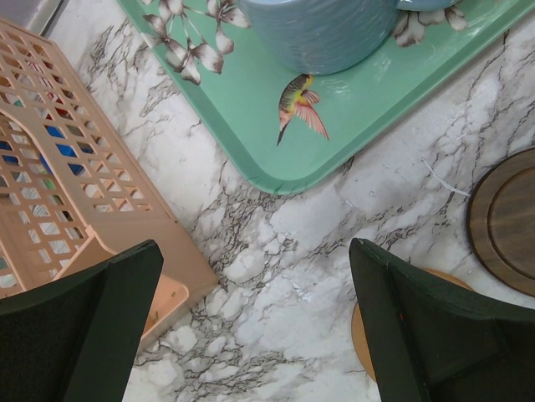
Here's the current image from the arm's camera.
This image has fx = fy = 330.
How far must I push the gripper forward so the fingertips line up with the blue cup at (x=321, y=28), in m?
0.108 m
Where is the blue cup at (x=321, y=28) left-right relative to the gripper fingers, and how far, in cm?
3.6 cm right
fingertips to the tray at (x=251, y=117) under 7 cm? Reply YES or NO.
NO
